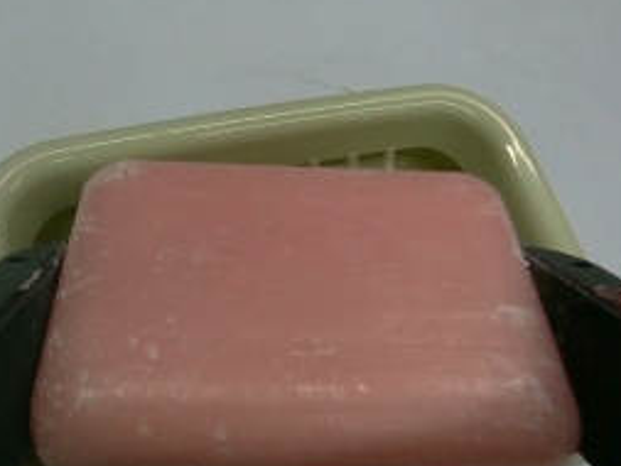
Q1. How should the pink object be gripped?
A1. Firmly by its sides, as it may slip

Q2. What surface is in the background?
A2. A plain, pale grey-white surface

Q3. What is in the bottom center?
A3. A pink bar of soap

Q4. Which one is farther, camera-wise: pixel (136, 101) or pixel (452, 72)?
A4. pixel (452, 72)

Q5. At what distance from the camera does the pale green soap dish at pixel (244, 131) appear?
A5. 114 mm

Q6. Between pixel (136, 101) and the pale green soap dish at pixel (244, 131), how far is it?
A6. 52 mm

